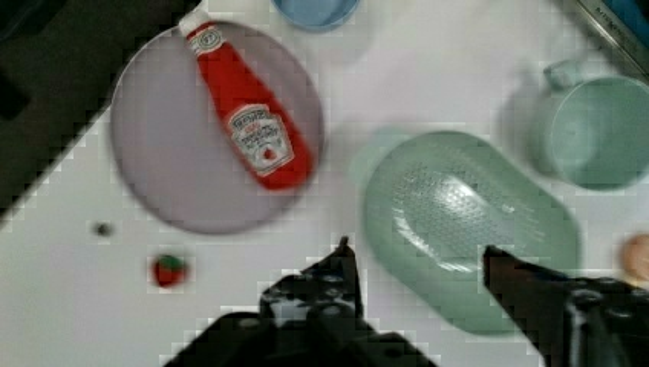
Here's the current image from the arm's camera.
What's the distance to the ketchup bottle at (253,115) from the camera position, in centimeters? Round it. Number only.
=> 51
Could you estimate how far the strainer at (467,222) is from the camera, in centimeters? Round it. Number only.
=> 56
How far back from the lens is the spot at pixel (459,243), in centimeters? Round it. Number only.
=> 56
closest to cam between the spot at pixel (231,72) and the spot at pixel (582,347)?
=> spot at pixel (582,347)
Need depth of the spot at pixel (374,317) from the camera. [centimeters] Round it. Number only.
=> 58
